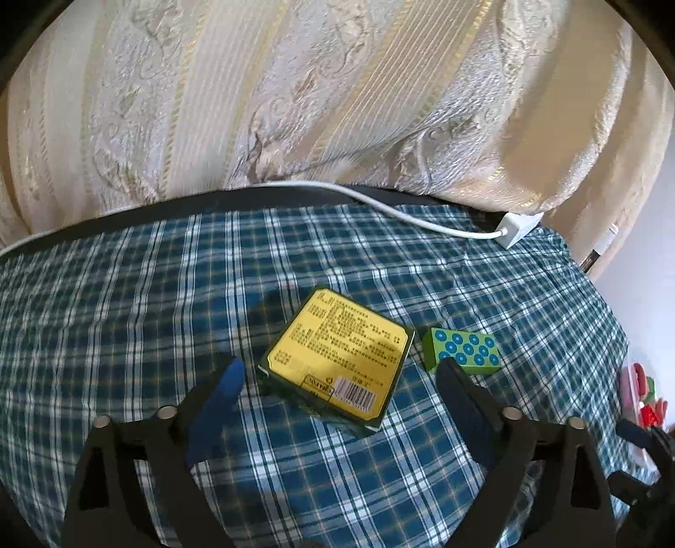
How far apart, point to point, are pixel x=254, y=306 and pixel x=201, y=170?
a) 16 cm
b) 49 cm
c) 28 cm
a
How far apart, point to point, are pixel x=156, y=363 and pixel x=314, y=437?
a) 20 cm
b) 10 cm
b
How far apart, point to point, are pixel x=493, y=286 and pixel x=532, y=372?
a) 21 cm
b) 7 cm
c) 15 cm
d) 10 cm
d
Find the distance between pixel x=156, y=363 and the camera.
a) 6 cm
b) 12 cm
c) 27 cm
b
